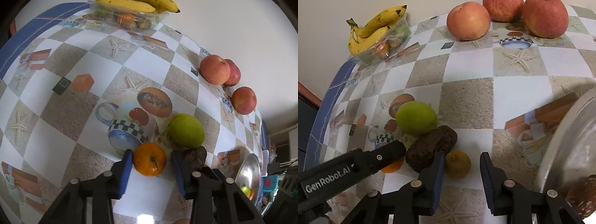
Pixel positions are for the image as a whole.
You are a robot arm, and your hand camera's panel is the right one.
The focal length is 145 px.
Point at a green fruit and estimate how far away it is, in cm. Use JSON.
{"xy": [416, 117], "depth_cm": 13.7}
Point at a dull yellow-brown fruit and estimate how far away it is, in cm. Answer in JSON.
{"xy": [458, 165], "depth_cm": 11.5}
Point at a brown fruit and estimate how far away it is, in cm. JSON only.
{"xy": [430, 148], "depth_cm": 12.5}
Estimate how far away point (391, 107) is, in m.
0.202
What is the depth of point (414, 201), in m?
0.065
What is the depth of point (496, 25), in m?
0.217
